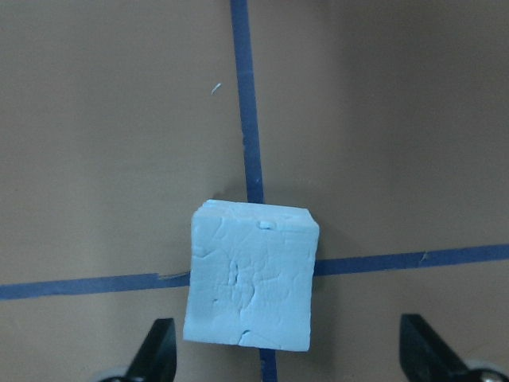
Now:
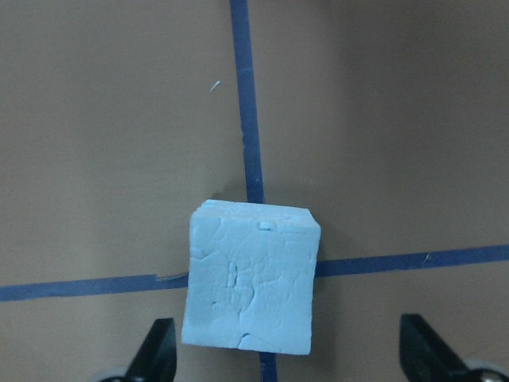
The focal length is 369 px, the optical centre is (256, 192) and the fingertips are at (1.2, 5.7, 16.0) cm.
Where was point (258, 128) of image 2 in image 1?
[258, 130]
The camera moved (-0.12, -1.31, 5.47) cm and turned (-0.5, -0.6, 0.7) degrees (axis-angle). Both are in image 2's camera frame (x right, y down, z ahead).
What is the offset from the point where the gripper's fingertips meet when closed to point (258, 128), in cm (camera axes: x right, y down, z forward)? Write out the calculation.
Match in image 1: (258, 130)
Lens distortion: small
Corrected for the turn = (258, 130) rotated by (0.5, 0.6, -0.7) degrees = (261, 127)
Parallax in x = 261 - 258 = 3 px, too small to triangulate
Depth ≈ 18.7 cm
Right of the camera = (x - centre x) × depth / focal length = (258 - 256) × 18.7 / 369 = 0.1 cm
Down from the camera = (y - centre y) × depth / focal length = (128 - 192) × 18.7 / 369 = -3.2 cm
Offset = (right, down, depth) - fingertips = (0.1, -3.2, 18.7) - (1.2, 5.7, 16.0) = (-1.1, -8.9, 2.7) cm
Would closing now pinch that exact spot? no
